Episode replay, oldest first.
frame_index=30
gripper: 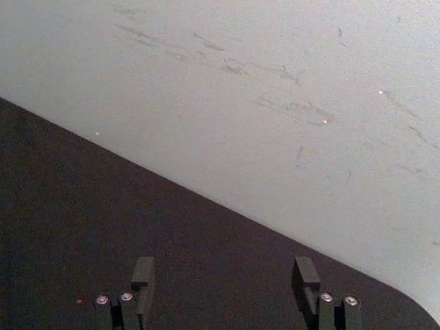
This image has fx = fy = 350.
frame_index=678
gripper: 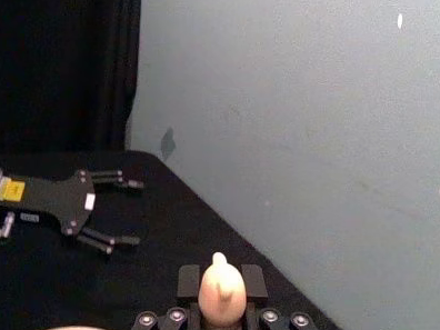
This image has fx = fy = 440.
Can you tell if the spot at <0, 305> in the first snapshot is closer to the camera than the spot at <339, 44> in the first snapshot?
yes
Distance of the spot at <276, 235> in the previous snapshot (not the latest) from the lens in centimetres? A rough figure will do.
44 cm
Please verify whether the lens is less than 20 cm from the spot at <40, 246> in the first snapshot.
no
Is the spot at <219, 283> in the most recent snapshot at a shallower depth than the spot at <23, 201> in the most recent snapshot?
yes
